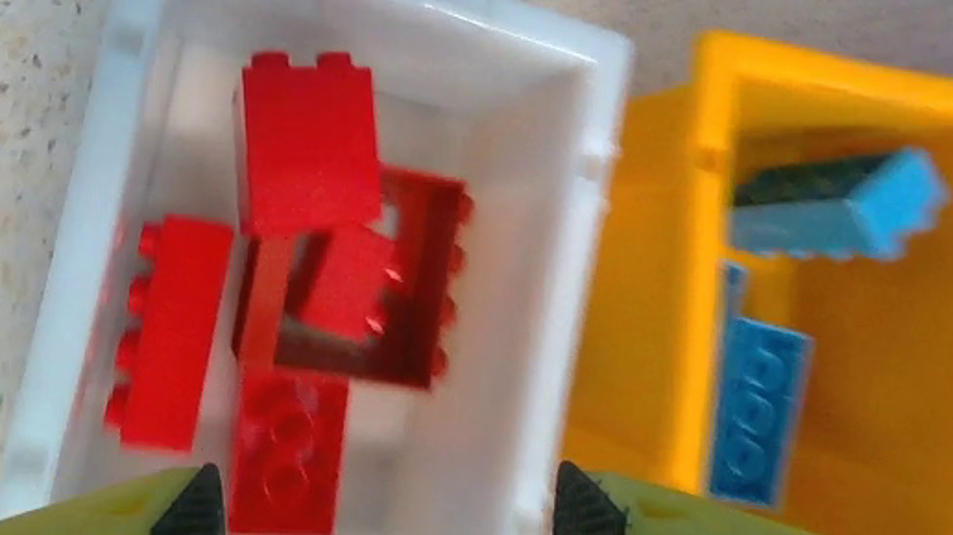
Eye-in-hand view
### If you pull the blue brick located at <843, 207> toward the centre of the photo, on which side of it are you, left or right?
left

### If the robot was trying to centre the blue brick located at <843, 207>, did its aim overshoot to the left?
yes

